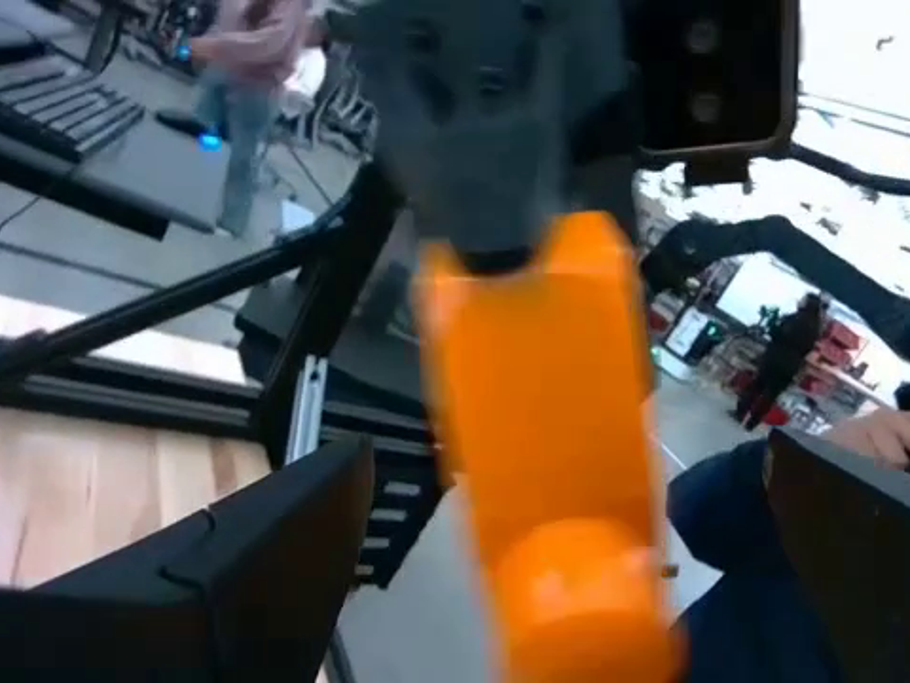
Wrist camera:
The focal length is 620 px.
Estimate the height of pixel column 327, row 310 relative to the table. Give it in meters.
0.154 meters
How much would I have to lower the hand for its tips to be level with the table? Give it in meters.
0.332 meters
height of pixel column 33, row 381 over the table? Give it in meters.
0.016 meters
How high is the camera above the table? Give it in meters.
0.372 meters
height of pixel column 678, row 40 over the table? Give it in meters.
0.418 meters
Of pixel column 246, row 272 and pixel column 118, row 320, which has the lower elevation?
pixel column 118, row 320
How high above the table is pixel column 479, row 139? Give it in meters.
0.369 meters
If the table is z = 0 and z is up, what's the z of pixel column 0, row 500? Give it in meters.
0.000 meters
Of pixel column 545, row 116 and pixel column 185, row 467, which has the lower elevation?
pixel column 185, row 467
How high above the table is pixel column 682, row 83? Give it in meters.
0.410 meters
